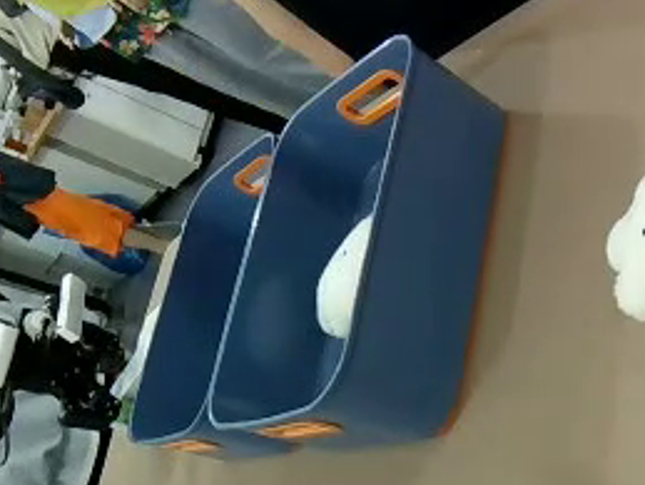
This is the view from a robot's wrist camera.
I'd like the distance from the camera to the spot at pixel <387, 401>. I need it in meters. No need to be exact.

roughly 0.54 m

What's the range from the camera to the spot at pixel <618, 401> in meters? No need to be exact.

roughly 0.45 m

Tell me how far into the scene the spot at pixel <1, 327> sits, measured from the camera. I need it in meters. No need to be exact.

roughly 0.90 m

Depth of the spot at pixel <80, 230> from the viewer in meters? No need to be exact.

roughly 4.90 m

